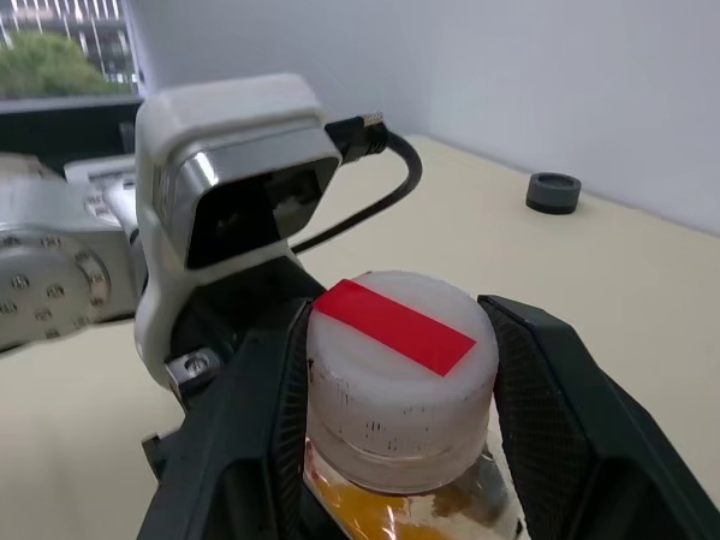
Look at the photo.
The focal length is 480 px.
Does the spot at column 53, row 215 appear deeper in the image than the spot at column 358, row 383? Yes.
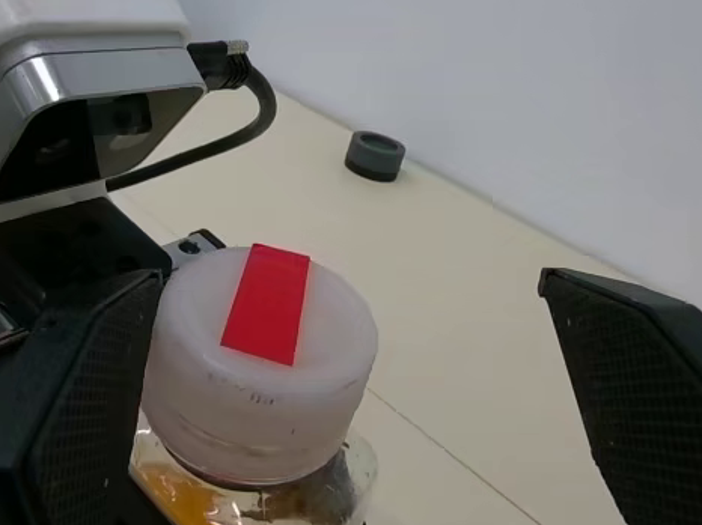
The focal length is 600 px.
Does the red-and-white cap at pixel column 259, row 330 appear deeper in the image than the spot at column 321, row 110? No.
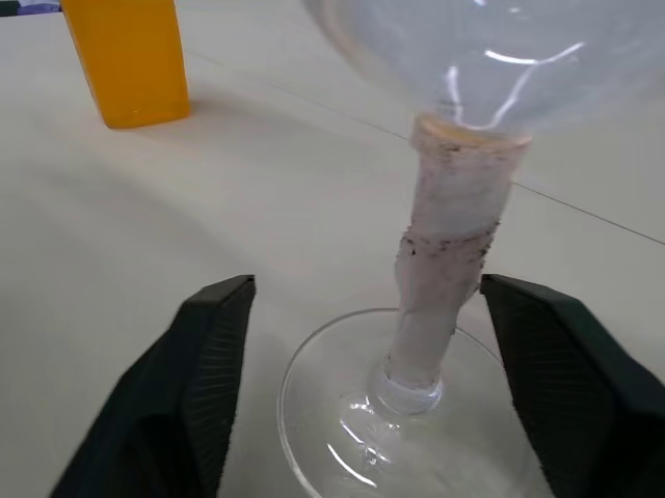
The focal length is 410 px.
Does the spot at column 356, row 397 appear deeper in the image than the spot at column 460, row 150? Yes.
